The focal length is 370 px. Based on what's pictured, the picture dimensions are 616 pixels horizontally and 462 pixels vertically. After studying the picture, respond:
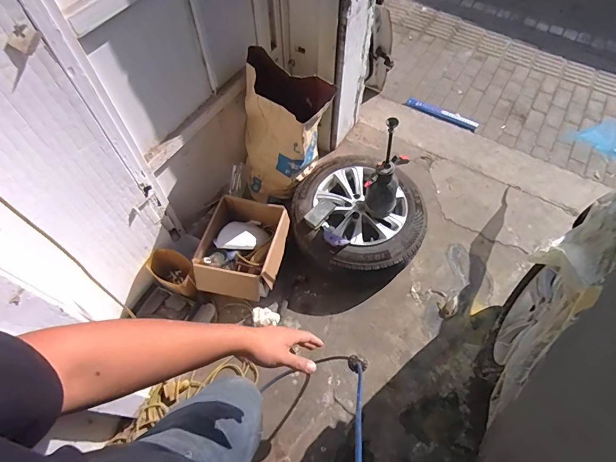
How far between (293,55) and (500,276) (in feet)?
4.482

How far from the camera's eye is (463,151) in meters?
2.089

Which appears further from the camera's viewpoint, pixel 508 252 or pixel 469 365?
pixel 508 252

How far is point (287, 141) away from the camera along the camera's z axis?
1.428m

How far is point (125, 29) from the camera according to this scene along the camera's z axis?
3.243 feet

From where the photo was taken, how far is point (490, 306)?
1.626 m

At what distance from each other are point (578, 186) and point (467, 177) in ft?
1.970

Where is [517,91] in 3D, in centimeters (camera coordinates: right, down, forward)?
(134.6, -89.2, 240.1)

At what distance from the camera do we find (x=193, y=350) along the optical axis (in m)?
0.493

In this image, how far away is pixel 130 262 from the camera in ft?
4.672

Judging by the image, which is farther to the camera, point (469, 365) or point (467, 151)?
point (467, 151)

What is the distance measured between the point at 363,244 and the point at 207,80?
866mm

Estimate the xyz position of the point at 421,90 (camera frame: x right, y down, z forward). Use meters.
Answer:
(0.731, -0.905, 2.408)

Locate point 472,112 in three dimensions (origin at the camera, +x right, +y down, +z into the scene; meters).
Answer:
(1.008, -0.725, 2.292)

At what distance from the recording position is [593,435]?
25.37 inches

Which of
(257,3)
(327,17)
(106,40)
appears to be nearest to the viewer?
(106,40)

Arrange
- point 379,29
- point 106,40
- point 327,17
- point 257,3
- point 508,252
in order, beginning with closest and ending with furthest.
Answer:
point 106,40 → point 257,3 → point 327,17 → point 508,252 → point 379,29

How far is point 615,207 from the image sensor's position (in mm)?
1011

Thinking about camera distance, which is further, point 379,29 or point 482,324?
point 379,29

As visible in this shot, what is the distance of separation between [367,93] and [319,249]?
1.325 meters

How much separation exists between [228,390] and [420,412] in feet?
3.102

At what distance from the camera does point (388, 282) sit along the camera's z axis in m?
1.662

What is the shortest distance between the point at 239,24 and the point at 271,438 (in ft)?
5.007
